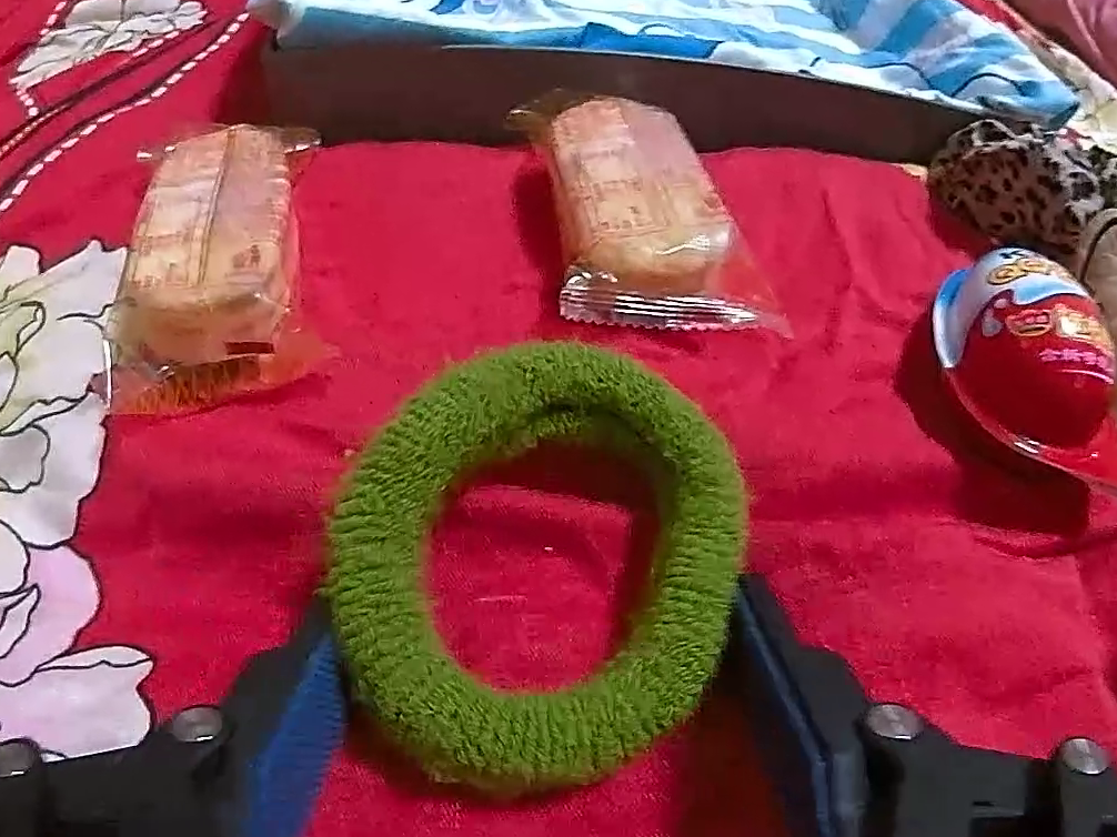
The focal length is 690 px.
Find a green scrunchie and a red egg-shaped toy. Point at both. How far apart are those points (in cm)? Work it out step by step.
Green scrunchie: pixel (492, 406), depth ≈ 11.8 cm
Red egg-shaped toy: pixel (1022, 342), depth ≈ 12.7 cm
Offset in the image plane ≈ 11.6 cm
Depth offset = 12.7 − 11.8 = 0.9 cm
Straight-line distance = √(offset in the image plane² + depth offset²) = √(11.6² + 0.9²) = 11.6 cm
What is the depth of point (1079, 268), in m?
0.189
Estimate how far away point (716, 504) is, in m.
0.113
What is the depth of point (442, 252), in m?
0.173
